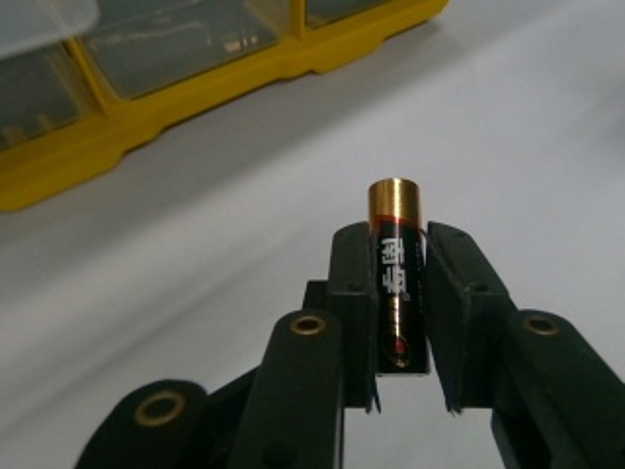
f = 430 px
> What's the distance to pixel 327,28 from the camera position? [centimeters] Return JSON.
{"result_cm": 27.4}
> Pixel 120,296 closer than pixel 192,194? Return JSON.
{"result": true}
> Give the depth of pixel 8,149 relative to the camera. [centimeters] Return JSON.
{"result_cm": 21.0}
